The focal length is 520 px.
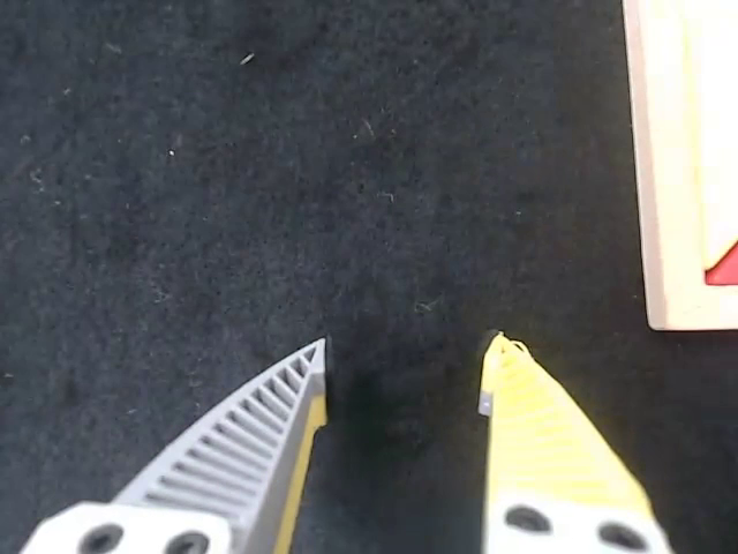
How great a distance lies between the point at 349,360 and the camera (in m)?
0.132

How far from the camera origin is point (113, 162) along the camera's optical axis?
0.140 meters

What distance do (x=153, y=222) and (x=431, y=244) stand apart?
73 mm

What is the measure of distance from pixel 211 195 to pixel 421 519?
9.7cm

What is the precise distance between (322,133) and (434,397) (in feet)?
0.240

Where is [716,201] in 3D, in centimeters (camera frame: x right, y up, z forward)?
(8.4, 1.6, 12.3)

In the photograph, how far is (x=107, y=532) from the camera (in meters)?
0.070

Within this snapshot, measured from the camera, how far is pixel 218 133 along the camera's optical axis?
0.457ft

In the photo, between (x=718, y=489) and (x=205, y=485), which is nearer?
(x=205, y=485)

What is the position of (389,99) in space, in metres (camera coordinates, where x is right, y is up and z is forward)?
(0.008, 0.044, 0.137)

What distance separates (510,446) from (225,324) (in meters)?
0.077

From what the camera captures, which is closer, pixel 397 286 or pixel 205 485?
pixel 205 485

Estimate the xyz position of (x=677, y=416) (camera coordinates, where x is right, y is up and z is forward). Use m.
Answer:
(0.076, -0.034, 0.125)

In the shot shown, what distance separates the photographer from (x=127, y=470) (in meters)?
0.134

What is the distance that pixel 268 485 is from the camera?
0.267ft

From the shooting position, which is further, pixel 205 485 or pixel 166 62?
pixel 166 62

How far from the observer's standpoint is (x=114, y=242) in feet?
0.454

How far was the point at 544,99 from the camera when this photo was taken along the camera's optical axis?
134 millimetres

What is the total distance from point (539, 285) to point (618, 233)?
0.91 inches

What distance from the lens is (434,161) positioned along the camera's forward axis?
0.134 metres

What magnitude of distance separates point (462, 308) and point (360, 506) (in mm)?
54
